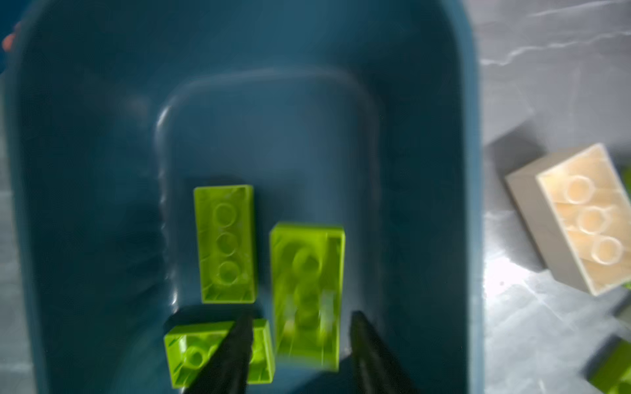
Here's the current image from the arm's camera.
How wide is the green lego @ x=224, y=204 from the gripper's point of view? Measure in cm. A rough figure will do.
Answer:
Something like 3cm.
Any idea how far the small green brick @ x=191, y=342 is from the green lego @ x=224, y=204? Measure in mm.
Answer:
approx 84mm
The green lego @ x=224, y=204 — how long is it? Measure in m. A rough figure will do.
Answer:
Looks like 0.07m.
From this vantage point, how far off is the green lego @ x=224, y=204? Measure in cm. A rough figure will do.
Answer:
Its depth is about 13cm.
